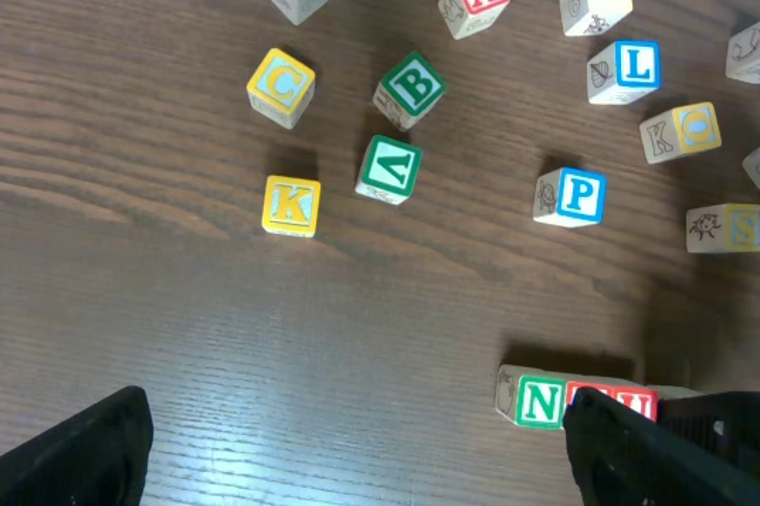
If x increases rightward in the image, is the image x of the wooden cube at (681, 132) minus the image x of the yellow-topped cube at (292, 193) positive or negative? Format: JSON
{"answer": "positive"}

Would panning the wrist camera slightly right bring the wooden cube at (681, 132) nearer the image centre? Format: JSON
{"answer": "yes"}

